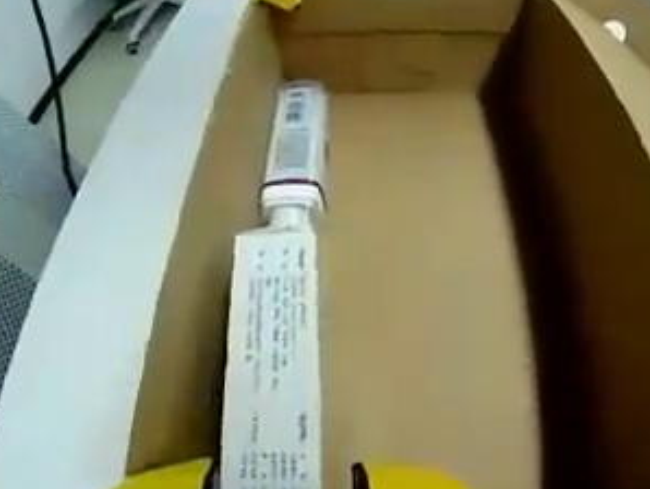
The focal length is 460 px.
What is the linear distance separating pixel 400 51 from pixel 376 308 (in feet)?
0.511

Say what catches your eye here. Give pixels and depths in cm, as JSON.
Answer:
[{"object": "open cardboard box", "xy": [459, 293], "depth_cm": 20.1}, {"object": "soft tube", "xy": [275, 402], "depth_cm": 11.8}]

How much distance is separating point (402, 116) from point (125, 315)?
193 mm

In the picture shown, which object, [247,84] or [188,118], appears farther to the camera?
[188,118]

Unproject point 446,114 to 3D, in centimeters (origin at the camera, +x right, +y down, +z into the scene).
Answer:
(7.5, -7.9, 26.8)

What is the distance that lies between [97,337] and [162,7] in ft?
7.493

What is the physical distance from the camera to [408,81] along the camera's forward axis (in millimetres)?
274

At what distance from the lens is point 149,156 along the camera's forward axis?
275 millimetres

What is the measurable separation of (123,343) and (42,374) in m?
0.050

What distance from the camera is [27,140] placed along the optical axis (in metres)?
0.248

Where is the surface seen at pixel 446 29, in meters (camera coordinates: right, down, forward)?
(0.072, -0.125, 0.240)

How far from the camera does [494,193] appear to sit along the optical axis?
23.1 centimetres

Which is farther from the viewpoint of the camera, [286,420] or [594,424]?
[594,424]

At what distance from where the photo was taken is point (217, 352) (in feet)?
0.484

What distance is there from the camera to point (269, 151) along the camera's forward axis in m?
0.224

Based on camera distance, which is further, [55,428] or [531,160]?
[531,160]

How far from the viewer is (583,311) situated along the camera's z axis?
17.0 cm

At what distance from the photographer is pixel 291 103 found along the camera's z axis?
9.49 inches
